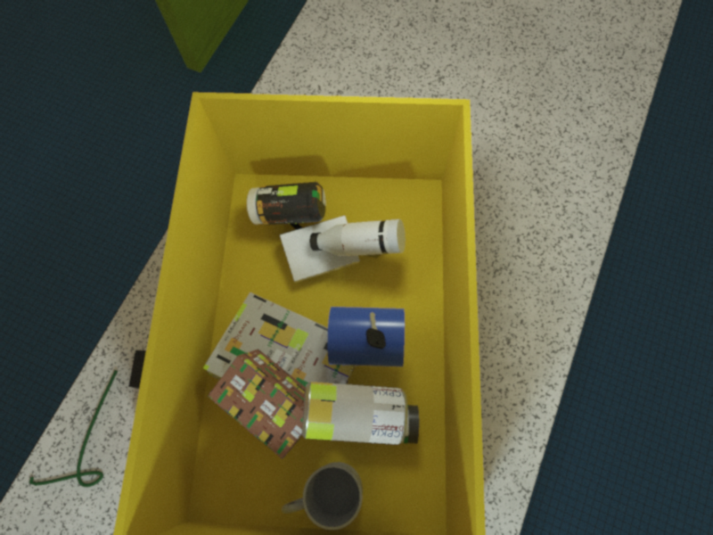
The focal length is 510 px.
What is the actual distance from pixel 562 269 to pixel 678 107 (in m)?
1.243

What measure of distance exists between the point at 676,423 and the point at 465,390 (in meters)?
1.083

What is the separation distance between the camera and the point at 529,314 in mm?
841

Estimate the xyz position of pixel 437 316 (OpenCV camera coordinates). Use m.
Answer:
(0.134, 0.081, 0.840)

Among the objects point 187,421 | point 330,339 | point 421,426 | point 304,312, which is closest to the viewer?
point 330,339

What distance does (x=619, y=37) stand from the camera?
1026 millimetres

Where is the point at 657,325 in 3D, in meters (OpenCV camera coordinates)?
(0.872, 0.167, 1.465)

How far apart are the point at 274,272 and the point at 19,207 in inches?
48.32

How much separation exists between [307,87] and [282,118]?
0.266 m

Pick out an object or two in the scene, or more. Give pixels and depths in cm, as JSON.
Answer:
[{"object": "box", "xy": [309, 259], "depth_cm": 83.9}, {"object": "bottle", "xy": [361, 238], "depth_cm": 77.4}, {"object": "key", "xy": [375, 334], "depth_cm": 67.0}]

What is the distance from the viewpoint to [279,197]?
0.810 meters

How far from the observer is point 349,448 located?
0.774 metres

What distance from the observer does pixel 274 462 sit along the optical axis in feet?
2.525

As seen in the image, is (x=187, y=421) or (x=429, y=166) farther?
(x=429, y=166)

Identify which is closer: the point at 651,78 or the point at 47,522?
the point at 47,522

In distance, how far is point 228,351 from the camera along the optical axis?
29.59 inches

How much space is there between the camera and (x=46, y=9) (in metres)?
1.899

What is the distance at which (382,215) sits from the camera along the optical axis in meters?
0.902
